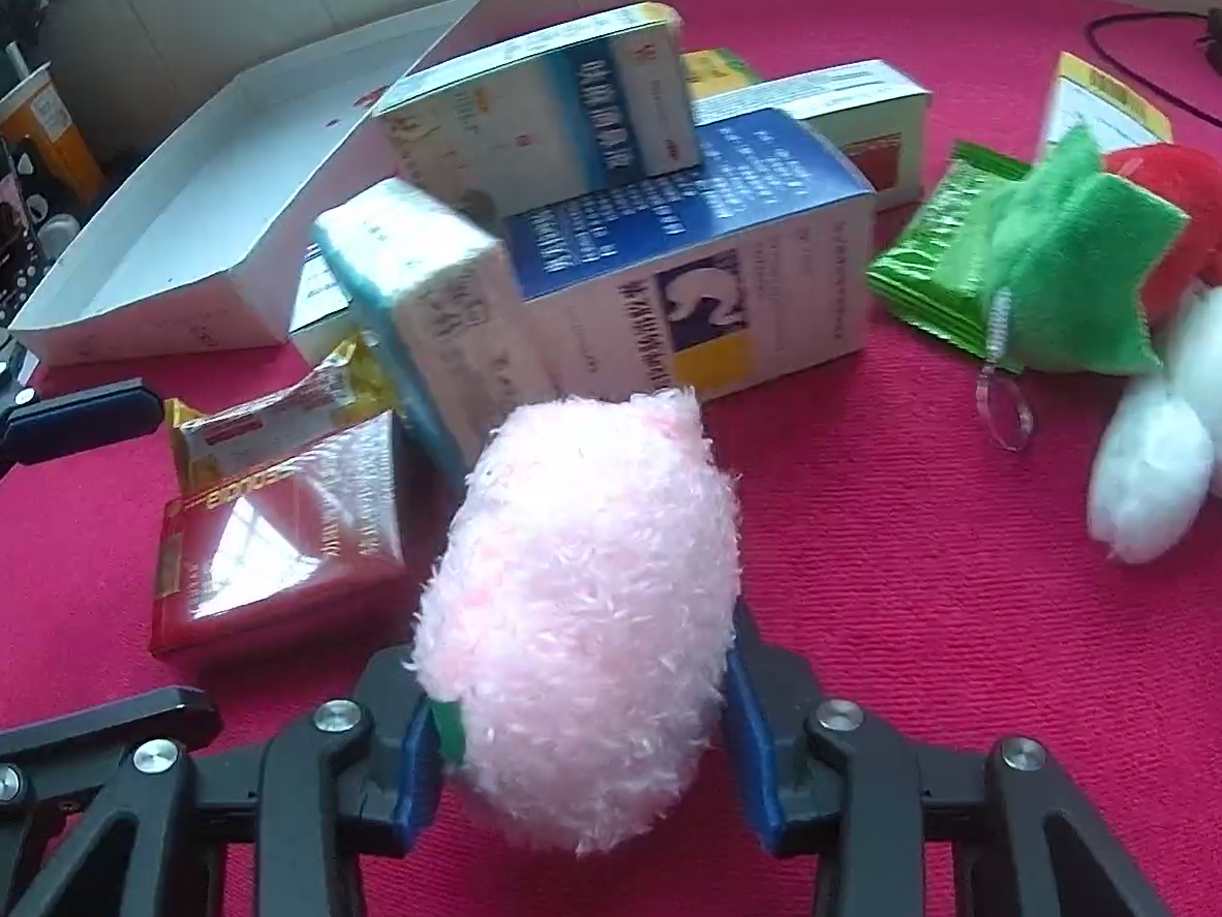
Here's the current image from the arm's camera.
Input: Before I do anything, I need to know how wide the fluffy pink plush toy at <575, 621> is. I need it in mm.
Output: 46 mm
